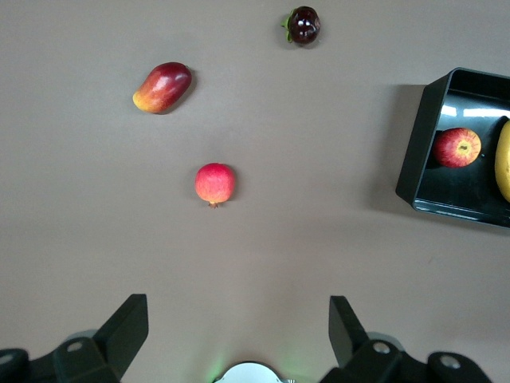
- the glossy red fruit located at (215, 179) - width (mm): 79
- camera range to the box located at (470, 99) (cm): 59.4
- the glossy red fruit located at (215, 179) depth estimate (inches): 22.7
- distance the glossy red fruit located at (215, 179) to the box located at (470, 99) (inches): 20.4
